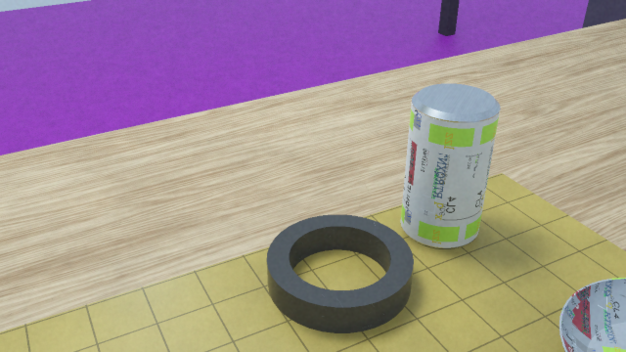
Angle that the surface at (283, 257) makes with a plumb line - 90 degrees
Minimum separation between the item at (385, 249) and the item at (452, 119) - 24 millimeters
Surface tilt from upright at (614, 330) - 90 degrees
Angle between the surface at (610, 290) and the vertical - 37 degrees
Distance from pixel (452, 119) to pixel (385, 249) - 110 millimeters
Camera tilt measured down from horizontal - 31 degrees
